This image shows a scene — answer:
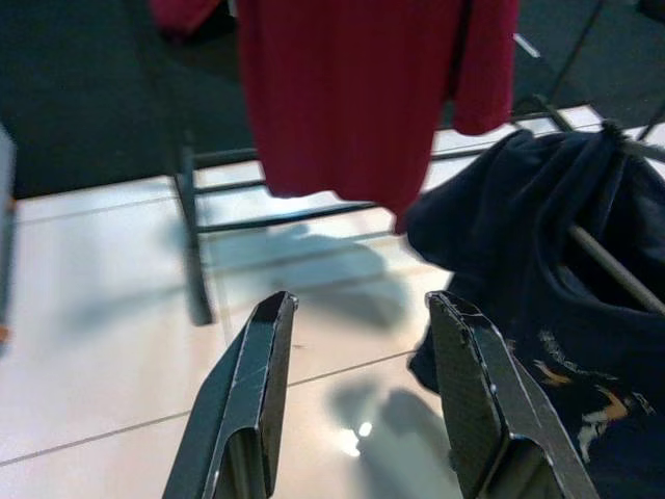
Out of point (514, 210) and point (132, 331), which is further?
point (132, 331)

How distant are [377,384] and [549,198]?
1.956ft

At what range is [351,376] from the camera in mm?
831

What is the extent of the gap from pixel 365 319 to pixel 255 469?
2.765ft

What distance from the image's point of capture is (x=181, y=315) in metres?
0.884

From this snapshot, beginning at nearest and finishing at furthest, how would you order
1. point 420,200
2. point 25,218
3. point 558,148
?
point 558,148 < point 420,200 < point 25,218

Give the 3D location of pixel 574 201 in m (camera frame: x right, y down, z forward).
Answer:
(0.173, -0.032, 0.307)

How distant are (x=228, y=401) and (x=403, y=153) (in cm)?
59.4

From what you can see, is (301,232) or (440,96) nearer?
(440,96)

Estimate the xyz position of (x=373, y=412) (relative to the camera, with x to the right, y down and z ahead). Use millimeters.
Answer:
(67, 318, 797)

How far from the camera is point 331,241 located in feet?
3.356

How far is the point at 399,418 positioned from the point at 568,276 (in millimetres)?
565

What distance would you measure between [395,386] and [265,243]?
442 mm

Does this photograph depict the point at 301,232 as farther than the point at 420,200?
Yes

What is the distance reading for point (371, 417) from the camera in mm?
792

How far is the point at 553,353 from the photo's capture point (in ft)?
1.143

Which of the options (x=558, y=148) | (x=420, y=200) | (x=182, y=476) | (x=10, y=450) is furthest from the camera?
(x=10, y=450)

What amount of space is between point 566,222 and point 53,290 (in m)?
0.994

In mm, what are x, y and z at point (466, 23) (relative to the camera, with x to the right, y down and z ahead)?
(148, -257, 485)

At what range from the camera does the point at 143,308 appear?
0.890 metres

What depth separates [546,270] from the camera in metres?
0.330

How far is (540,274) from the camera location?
0.333 m

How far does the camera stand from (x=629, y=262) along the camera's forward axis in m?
0.308
